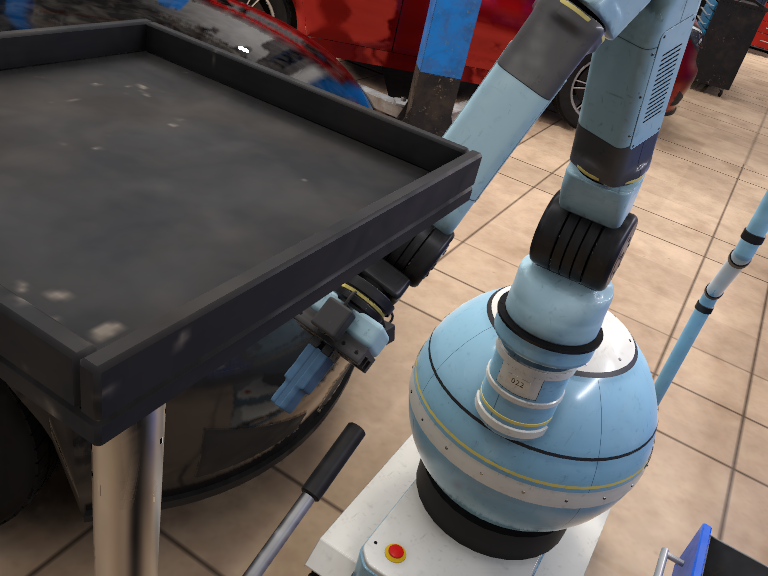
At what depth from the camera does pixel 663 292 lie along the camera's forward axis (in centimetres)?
324.3

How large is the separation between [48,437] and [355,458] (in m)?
0.86

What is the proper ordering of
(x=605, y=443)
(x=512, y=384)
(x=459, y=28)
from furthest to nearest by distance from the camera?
(x=459, y=28) → (x=605, y=443) → (x=512, y=384)

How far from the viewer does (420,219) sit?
346 mm

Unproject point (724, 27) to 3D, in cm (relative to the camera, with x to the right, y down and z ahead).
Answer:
(341.4, -261.2, 694.9)

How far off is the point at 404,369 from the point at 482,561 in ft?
3.00

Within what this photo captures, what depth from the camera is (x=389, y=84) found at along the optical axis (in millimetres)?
5166

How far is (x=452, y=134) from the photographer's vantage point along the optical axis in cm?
73.6

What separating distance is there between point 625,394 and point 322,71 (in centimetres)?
130.3

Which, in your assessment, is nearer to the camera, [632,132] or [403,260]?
[403,260]

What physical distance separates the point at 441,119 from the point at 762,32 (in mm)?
8610

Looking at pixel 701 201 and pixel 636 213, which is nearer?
pixel 636 213

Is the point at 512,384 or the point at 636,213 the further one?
the point at 636,213

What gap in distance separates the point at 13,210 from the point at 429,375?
1.20 m

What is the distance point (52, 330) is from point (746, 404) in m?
2.85

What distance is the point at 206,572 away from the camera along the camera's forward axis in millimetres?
1590

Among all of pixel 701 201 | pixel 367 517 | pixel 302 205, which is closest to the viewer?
pixel 302 205

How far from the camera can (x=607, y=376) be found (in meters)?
1.31

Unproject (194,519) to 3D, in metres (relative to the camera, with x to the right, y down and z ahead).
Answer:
(-0.465, 0.568, 1.701)

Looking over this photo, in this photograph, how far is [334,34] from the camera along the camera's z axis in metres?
4.63

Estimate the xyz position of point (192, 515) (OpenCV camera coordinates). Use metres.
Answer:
(-0.472, 0.561, 1.709)

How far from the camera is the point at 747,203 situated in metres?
4.57

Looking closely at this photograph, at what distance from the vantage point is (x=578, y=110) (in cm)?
507.0
